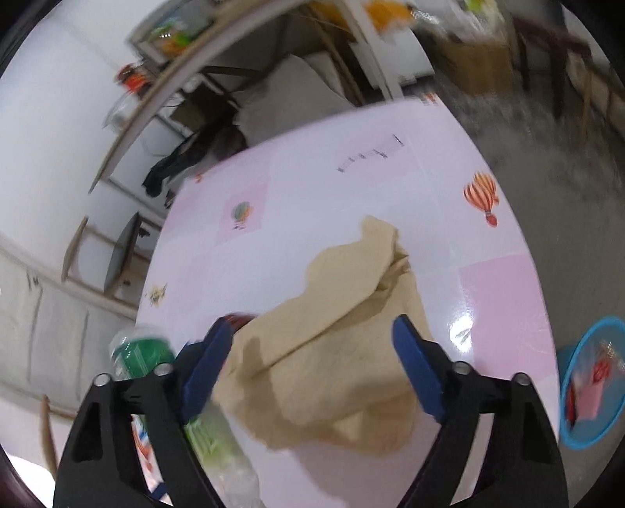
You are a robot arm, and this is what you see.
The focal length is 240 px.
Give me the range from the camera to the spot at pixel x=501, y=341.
0.116m
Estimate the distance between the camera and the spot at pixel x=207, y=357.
0.083m
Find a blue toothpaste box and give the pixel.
I can't spot any blue toothpaste box.
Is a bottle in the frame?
Yes
